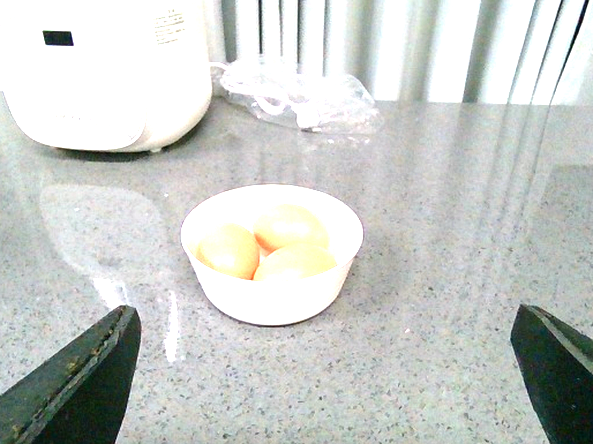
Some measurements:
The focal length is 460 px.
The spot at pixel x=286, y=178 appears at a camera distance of 47.8 centimetres.
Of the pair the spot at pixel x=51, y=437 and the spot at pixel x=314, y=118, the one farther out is the spot at pixel x=314, y=118.
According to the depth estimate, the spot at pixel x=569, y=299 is 32.3 centimetres from the camera.
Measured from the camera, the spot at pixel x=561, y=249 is 37.6 centimetres away.
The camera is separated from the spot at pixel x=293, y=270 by 27.4 centimetres.
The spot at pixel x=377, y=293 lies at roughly 32.3 centimetres from the camera.
